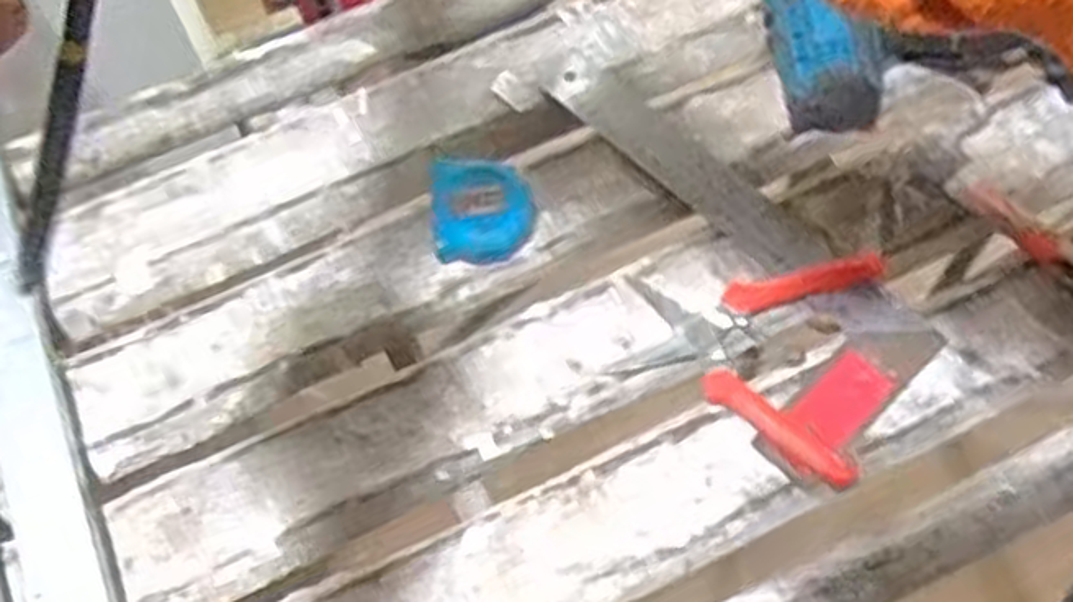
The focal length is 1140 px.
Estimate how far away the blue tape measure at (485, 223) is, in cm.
69.5
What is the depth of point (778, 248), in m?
0.68
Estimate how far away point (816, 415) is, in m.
0.64
